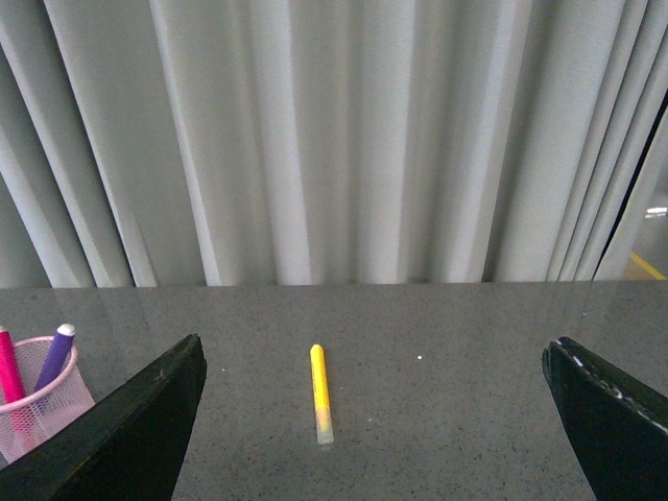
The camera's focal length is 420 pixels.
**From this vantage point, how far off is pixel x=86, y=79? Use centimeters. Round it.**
About 49 cm.

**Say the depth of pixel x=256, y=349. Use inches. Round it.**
Its depth is about 21 in.

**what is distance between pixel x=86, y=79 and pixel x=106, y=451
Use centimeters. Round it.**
Roughly 56 cm in a straight line.

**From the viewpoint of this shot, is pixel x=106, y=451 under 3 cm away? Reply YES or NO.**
NO

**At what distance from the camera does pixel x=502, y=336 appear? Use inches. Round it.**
I'd say 21 in.

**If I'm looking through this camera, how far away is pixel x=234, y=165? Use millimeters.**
About 605 mm.

